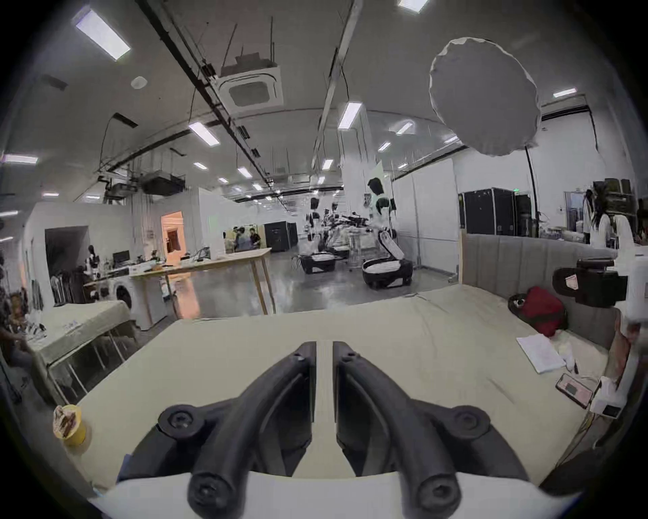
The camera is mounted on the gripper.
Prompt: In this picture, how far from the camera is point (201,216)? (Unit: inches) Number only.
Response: 231.1

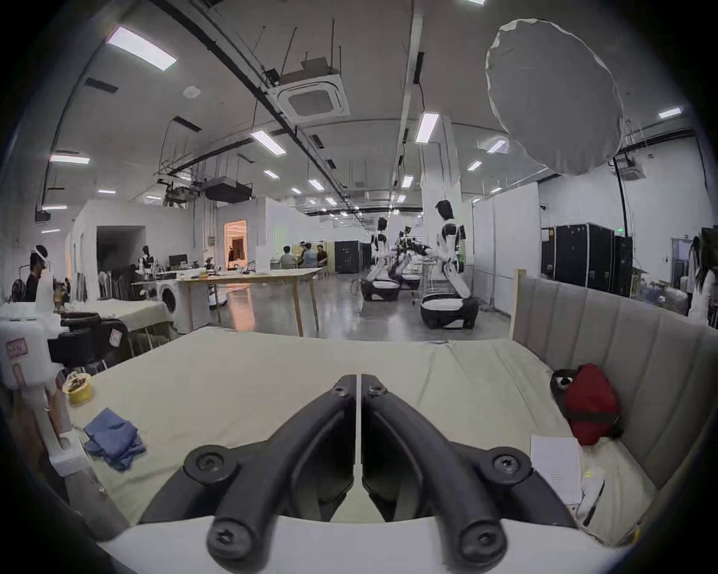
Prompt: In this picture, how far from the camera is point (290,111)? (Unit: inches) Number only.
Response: 97.3

